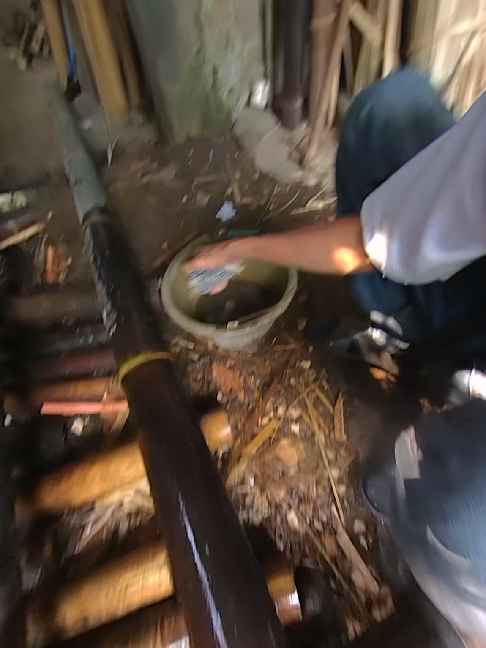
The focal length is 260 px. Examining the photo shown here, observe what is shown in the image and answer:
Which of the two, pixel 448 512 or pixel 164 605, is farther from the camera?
pixel 164 605

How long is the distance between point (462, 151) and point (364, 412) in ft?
1.530

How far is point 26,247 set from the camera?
92.2cm

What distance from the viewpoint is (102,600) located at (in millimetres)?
384

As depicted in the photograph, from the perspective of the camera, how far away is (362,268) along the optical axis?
1.223 ft

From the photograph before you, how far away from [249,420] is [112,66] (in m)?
1.915

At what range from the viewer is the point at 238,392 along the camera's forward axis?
621mm

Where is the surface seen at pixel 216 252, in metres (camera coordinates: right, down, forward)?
(-0.048, -0.131, 0.480)

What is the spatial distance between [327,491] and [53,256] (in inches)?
40.37

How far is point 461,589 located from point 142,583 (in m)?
0.439

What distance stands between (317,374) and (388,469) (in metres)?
0.228

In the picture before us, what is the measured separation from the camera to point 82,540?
0.462 meters

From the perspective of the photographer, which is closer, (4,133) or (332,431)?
(332,431)

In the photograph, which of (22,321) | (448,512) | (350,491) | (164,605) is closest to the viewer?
(448,512)

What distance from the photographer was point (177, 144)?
3.672ft

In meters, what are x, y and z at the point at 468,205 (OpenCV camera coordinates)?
(0.194, -0.102, 0.225)

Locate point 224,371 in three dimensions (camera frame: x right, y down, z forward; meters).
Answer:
(-0.047, 0.119, 0.655)

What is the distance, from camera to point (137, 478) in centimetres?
50.5

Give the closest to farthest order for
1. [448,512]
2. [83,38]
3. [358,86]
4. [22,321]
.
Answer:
1. [448,512]
2. [22,321]
3. [358,86]
4. [83,38]

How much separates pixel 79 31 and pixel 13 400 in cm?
184.6

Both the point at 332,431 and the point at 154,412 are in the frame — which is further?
the point at 332,431

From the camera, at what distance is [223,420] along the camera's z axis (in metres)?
0.536

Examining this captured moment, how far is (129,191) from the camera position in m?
1.092
